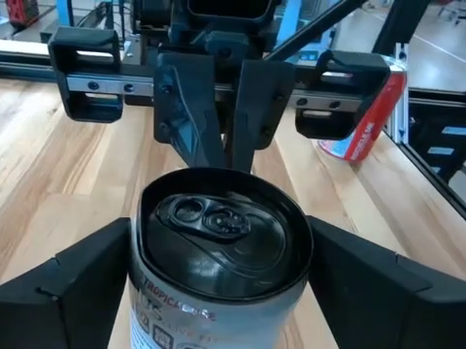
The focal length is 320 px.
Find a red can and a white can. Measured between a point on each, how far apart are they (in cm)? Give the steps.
Red can: pixel (349, 149), depth ≈ 39.2 cm
White can: pixel (189, 315), depth ≈ 8.2 cm
Offset across the image ≈ 21.3 cm
Depth offset = 39.2 - 8.2 = 31.0 cm
Distance = √(offset across the image² + depth offset²) = √(21.3² + 31.0²) = 37.6 cm
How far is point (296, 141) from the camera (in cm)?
44.0
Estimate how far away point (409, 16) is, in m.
0.444
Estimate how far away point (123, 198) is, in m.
0.322
